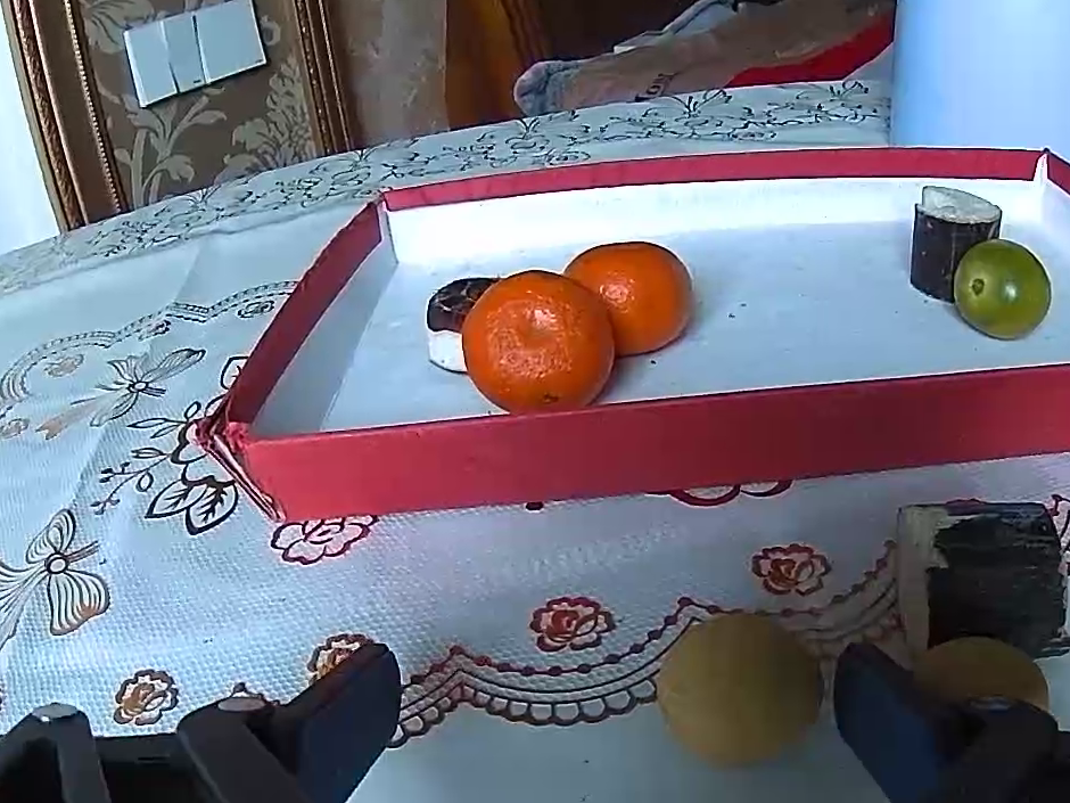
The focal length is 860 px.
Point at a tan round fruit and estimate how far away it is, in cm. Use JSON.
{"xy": [737, 683], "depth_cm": 14.8}
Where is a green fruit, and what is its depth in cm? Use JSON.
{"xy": [1002, 283], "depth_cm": 26.0}
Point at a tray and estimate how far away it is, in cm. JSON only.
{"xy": [331, 386], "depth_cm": 28.1}
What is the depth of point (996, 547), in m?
0.153
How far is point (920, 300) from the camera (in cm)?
30.2
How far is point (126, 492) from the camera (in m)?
0.245
